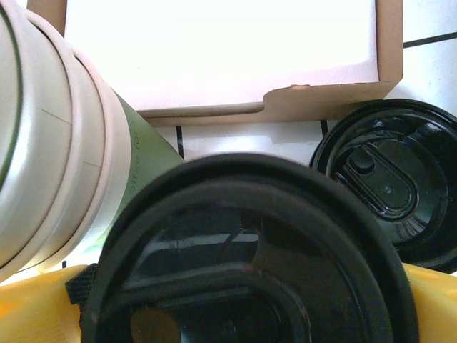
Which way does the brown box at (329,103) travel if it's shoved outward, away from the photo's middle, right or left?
right

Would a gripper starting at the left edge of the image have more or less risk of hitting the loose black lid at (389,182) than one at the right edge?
less

